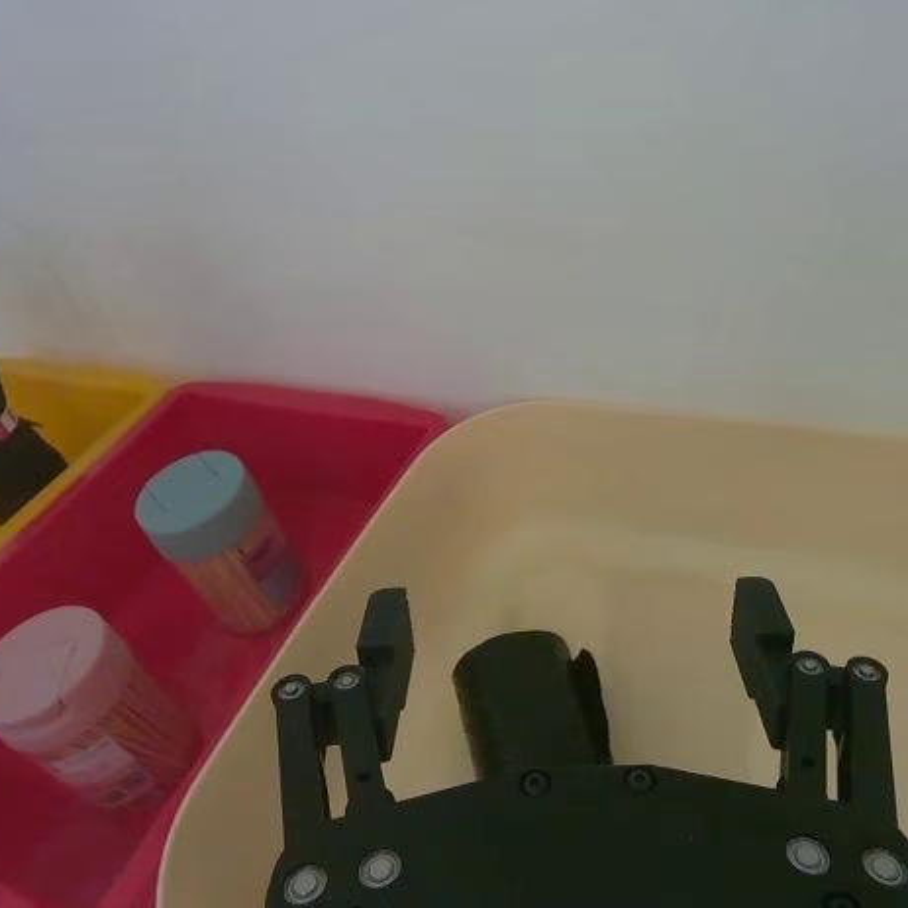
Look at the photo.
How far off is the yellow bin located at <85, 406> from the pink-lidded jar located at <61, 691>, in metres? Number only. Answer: 0.245
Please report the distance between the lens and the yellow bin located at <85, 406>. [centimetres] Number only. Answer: 46.5
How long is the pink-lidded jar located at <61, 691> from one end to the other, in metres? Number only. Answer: 0.087
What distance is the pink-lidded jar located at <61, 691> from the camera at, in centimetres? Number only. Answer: 27.1
